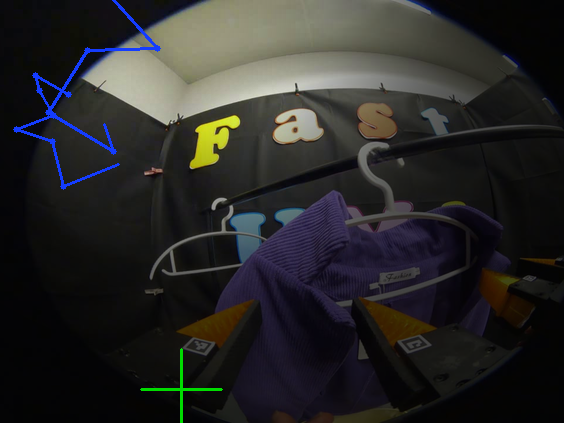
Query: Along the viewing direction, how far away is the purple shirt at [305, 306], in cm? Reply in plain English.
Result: From the look of it, the purple shirt at [305, 306] is 12.9 cm from the camera.
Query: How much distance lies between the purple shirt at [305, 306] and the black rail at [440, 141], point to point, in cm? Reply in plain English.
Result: The distance from the purple shirt at [305, 306] to the black rail at [440, 141] is 22.2 cm.
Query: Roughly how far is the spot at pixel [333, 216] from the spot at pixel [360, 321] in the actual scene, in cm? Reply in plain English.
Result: The real-world distance between the spot at pixel [333, 216] and the spot at pixel [360, 321] is approximately 9.6 cm.
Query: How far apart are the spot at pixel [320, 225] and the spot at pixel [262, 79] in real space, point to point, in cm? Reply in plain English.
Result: The actual distance between the spot at pixel [320, 225] and the spot at pixel [262, 79] is close to 157.3 cm.
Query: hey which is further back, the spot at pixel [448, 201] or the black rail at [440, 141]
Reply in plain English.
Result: As for the spot at pixel [448, 201] and the black rail at [440, 141], the farther away is the spot at pixel [448, 201].
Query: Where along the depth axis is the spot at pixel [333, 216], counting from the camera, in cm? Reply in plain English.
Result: From the look of it, the spot at pixel [333, 216] is 14.9 cm from the camera.
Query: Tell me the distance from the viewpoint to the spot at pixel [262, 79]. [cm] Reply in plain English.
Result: The distance from the camera to the spot at pixel [262, 79] is 114.2 cm.
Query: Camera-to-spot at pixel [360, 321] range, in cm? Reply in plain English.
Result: The distance between the lens and the spot at pixel [360, 321] is 10.1 cm.
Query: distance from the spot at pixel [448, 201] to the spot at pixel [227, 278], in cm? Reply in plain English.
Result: From the spot at pixel [448, 201] to the spot at pixel [227, 278] it is 107.3 cm.
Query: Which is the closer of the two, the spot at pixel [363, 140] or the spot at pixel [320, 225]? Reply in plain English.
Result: The nearer to the camera, of the spot at pixel [363, 140] and the spot at pixel [320, 225], is the spot at pixel [320, 225].
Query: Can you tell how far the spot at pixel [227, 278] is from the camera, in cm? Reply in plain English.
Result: In this image, the depth of the spot at pixel [227, 278] is roughly 77.5 cm.
